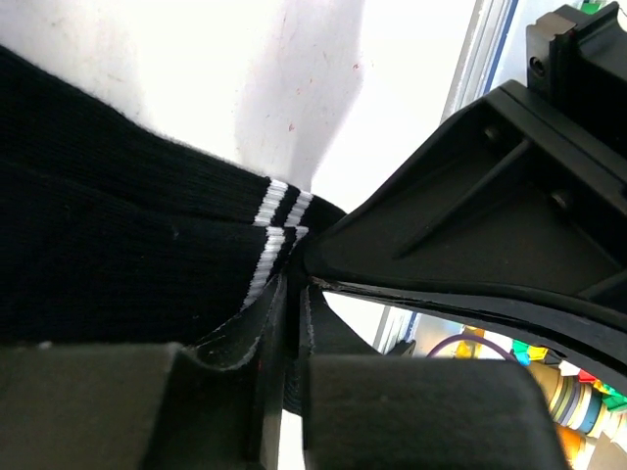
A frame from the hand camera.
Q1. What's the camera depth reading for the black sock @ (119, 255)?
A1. 9.0 cm

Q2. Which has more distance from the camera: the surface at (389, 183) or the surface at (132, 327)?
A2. the surface at (389, 183)

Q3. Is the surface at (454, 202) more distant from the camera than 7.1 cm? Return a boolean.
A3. true

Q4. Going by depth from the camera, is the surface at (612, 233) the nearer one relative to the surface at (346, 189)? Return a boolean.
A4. true

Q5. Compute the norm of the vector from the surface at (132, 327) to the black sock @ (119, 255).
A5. 2.2 cm

